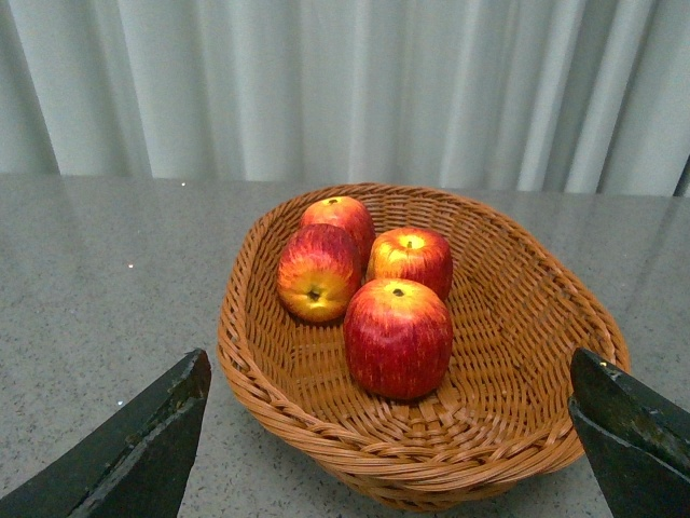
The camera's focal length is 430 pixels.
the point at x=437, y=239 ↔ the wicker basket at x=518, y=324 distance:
9cm
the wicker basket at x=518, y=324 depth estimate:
32cm
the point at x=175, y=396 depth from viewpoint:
8cm
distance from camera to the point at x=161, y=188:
64cm
